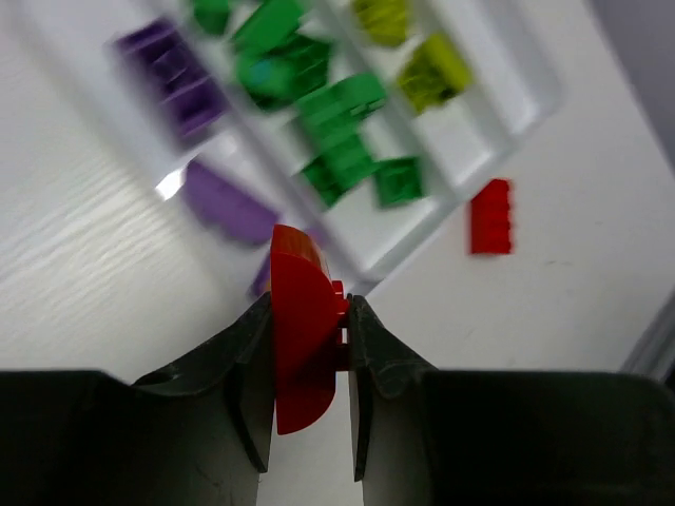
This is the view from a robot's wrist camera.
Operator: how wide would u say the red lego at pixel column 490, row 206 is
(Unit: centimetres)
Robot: 3.3 cm.
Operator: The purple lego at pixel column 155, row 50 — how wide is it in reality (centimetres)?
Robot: 3.0 cm.
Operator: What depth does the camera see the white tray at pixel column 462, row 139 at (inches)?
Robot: 13.8 in.
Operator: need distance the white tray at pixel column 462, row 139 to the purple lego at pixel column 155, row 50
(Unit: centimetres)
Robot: 24.4 cm.
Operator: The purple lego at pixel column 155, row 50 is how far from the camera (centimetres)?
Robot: 22.0 cm.
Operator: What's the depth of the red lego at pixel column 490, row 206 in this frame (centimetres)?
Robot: 33.8 cm.
